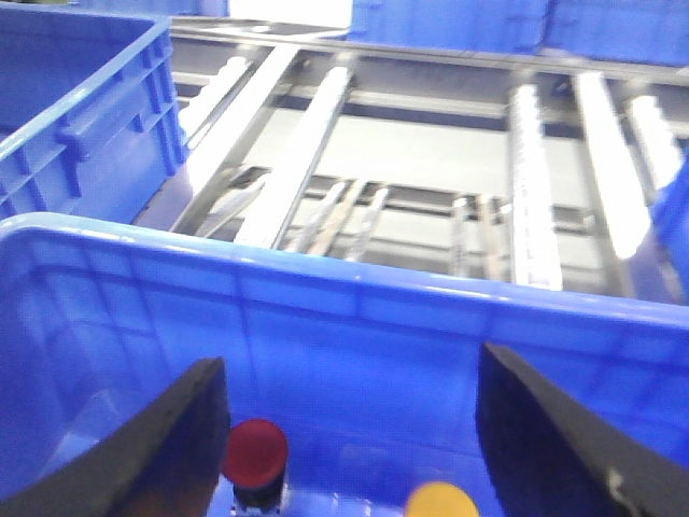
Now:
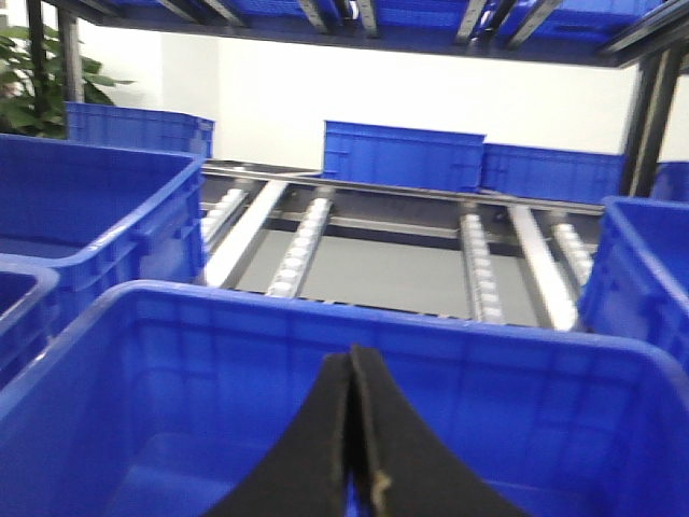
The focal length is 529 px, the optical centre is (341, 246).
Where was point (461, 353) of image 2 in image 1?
[481, 329]
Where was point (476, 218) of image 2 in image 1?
[531, 90]
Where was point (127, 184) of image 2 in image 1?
[83, 58]
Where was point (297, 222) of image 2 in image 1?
[309, 99]
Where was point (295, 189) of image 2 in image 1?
[308, 56]
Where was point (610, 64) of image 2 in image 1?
out of view
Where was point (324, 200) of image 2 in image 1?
[343, 70]
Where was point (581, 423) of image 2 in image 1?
[649, 418]
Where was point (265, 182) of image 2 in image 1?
[271, 48]
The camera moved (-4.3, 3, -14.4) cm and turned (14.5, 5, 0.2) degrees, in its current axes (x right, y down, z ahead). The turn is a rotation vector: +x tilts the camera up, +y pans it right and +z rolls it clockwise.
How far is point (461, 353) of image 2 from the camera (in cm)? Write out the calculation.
In image 1: (481, 329)
Lens distortion: small
Corrected for the turn = (481, 329) rotated by (-14.5, -5, -0.2) degrees = (441, 471)
Shift in y = 471 - 353 = 118 px
Pixels from centre = 471 - 246 = 225 px
Depth = (focal length · move down - pixels from centre · move ahead) / shift = (529 · 3 - 225 · (-14.4)) / 118 = (1587 - (-3240)) / 118 = 4827 / 118 = 40.9 cm
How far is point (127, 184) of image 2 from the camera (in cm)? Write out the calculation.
In image 1: (83, 58)
Lens distortion: small
Corrected for the turn = (83, 58) rotated by (-14.5, -5, -0.2) degrees = (39, 195)
Shift in x = 39 - 127 = -88 px
Pixels from centre = 39 - 341 = -302 px
Depth = (focal length · move right - pixels from centre · move ahead) / shift = (529 · (-4.3) - (-302) · (-14.4)) / (-88) = (-2274.7 - 4348.8) / (-88) = -6623.5 / (-88) = 75.3 cm
